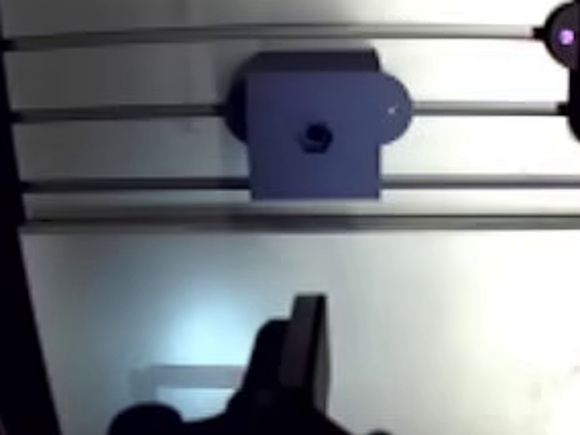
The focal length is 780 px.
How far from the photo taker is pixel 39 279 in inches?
21.20

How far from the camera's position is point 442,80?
484 millimetres

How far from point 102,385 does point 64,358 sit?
3.5 centimetres

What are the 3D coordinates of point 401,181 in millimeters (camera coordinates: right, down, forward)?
(74, -24, 514)

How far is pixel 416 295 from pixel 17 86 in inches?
12.12

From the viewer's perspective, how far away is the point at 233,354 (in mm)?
553

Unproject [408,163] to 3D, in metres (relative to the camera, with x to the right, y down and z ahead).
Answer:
(0.077, -0.035, 0.505)

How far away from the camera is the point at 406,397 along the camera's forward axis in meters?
0.56

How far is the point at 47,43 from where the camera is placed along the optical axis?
0.49m

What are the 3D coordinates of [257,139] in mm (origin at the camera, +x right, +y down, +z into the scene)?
(-18, -43, 432)

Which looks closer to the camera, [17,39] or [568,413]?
[17,39]

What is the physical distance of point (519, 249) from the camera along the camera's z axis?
51.0cm

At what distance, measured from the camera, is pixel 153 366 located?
560 mm

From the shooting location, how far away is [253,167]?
43.8 centimetres

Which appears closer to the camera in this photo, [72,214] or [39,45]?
[39,45]

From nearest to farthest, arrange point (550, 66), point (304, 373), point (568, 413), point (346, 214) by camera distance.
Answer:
point (304, 373) → point (550, 66) → point (346, 214) → point (568, 413)

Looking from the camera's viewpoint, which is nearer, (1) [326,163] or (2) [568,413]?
(1) [326,163]

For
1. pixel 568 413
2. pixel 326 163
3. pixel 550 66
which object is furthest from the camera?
pixel 568 413

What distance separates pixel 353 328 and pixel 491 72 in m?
0.20

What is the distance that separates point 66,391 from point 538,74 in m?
0.41

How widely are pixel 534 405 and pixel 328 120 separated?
0.936ft

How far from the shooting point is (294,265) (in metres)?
0.53

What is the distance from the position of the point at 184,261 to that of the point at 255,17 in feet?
0.56
